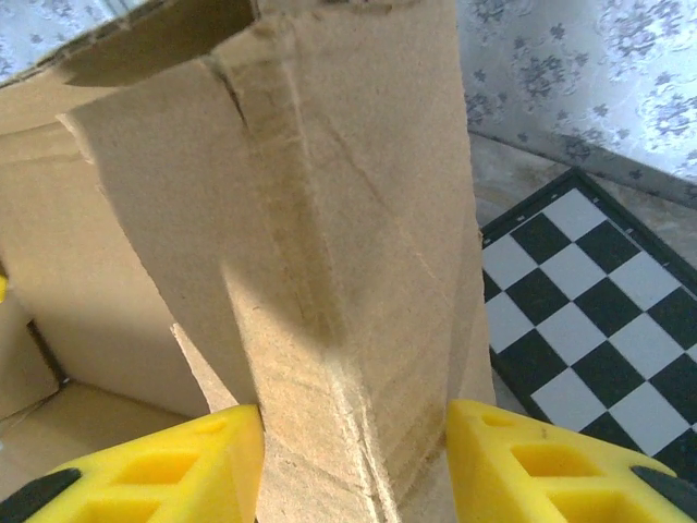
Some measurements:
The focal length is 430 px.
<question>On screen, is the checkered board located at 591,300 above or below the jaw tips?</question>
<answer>above</answer>
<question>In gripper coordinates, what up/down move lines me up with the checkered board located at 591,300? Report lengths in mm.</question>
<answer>109 millimetres down</answer>
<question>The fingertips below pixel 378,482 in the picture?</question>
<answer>no</answer>
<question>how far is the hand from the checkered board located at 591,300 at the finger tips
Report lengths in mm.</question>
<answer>333 millimetres</answer>
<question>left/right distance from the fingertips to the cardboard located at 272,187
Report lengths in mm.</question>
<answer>12 millimetres to the left</answer>
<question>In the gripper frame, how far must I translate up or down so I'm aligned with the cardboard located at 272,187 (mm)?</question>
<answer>56 millimetres up</answer>
